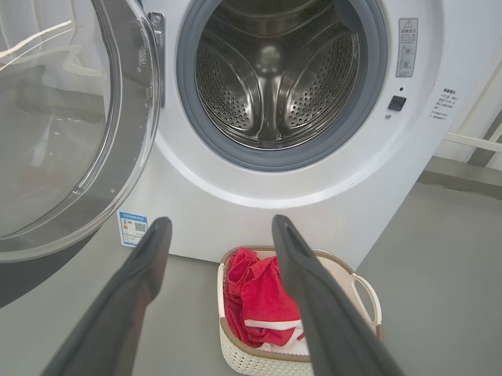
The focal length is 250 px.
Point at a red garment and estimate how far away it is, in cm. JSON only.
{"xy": [257, 299], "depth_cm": 51.4}
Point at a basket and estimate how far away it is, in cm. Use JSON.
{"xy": [252, 362], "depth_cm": 42.3}
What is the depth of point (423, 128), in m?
0.44
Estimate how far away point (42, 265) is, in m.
0.33
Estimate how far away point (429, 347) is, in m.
0.61
